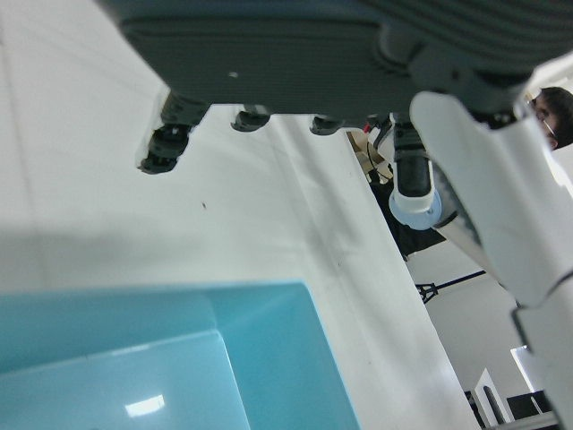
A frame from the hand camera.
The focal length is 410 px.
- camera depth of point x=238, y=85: 9.9 cm.
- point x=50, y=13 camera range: 39.8 cm.
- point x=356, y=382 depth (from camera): 61.8 cm.
